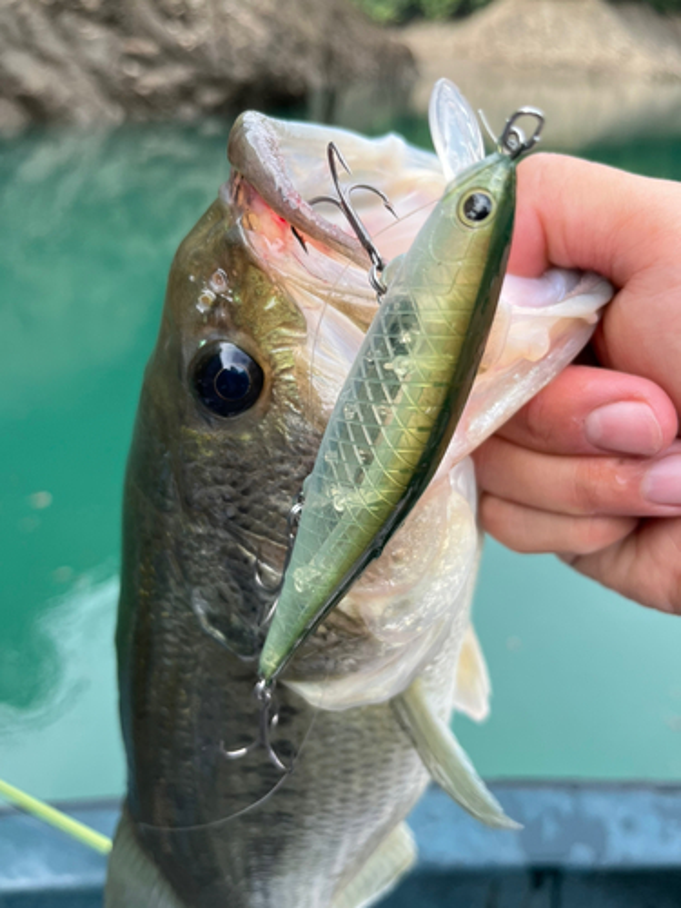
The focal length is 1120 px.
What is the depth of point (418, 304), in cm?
17.2
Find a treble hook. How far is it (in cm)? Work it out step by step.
Position in the image: (355, 215)
Opposite edges: (329, 142), (385, 291)
Size in the image = sqrt((385 - 329)^2 + (291 - 142)^2) = 159 px
Real size ≈ 2.8 cm
Depth = focal length * real size / size in the image = 1120 * 2.8 / 159 = 19.7 cm
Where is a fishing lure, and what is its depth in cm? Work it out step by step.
Position in the image: (402, 393)
Opposite edges: (266, 698), (522, 109)
Size in the image = sqrt((522 - 266)^2 + (698 - 109)^2) = 642 px
Real size ≈ 10.2 cm
Depth = focal length * real size / size in the image = 1120 * 10.2 / 642 = 17.8 cm
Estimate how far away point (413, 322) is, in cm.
17.3
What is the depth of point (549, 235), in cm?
26.6
